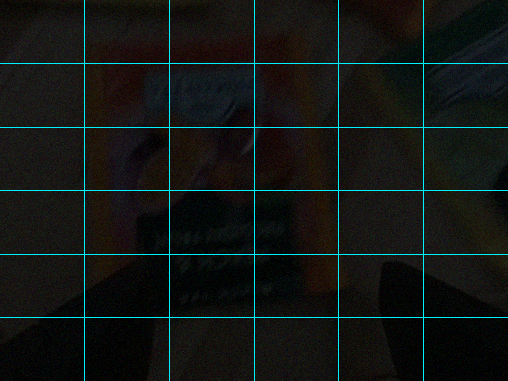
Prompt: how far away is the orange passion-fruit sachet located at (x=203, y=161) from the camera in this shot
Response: Depth: 14.2 cm.

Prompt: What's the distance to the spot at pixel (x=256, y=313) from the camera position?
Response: The depth is 13.7 cm.

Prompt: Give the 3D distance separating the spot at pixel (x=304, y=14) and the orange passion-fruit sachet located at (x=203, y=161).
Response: Estimated: 5.6 cm.

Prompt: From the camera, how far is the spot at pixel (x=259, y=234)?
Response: That's 13.9 cm.

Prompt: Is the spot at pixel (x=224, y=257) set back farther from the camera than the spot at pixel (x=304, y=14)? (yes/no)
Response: No

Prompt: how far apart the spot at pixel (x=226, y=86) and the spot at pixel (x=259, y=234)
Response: Somewhere around 4.3 cm.

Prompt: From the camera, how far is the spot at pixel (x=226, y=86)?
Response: 14.7 cm from the camera.

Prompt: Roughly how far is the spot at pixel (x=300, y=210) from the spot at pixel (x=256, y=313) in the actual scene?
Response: Best guess: 3.1 cm.

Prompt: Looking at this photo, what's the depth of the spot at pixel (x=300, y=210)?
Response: It's roughly 14.3 cm from the lens.

